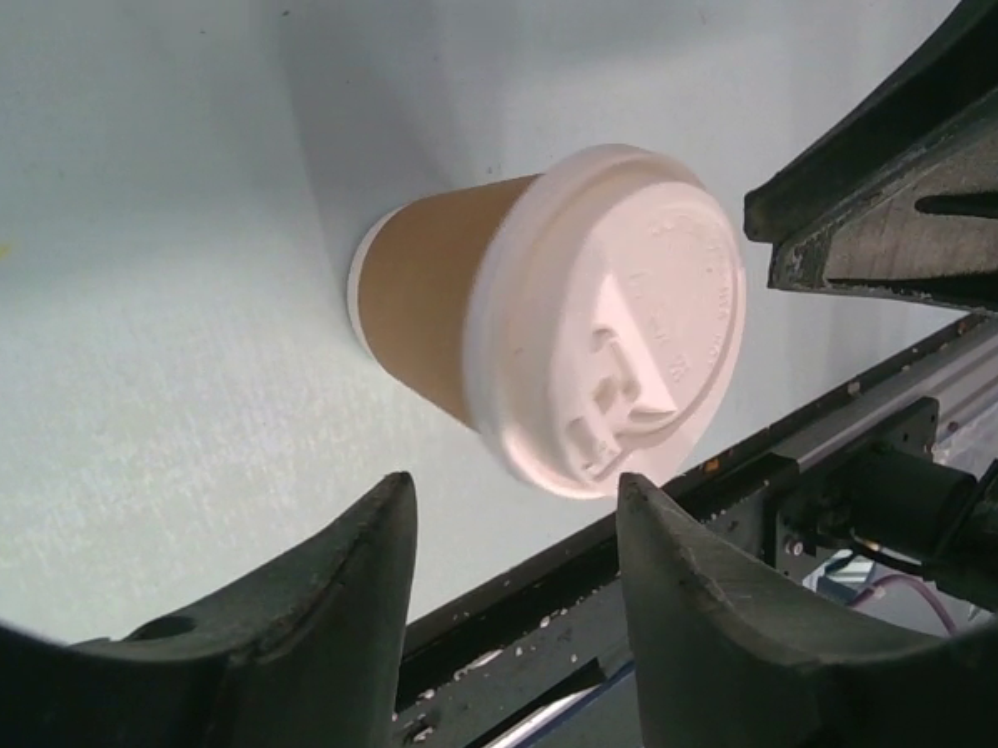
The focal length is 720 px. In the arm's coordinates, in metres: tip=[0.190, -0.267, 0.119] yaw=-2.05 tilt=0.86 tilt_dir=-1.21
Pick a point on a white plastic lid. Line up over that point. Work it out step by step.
White plastic lid: pixel (604, 321)
Where the gripper would land: (307, 383)
Gap right in the image ≈ 0.029 m
Gap up in the image ≈ 0.031 m
Image right, in the arm's axes = (cos(yaw), sin(yaw)) = (cos(-2.05), sin(-2.05)) = (-0.461, -0.887)
Image up, in the arm's axes = (-sin(yaw), cos(yaw)) = (0.887, -0.461)
Move = gap right · image right + gap up · image up = 0.029 · (-0.461, -0.887) + 0.031 · (0.887, -0.461) = (0.014, -0.040) m
New position = tip + move = (0.190, -0.267) + (0.014, -0.040) = (0.204, -0.307) m
Distance to move = √(0.014² + (-0.040)²) = 0.042 m
Lined up already (within 0.02 m)? 0.042 ≥ 0.02, so no
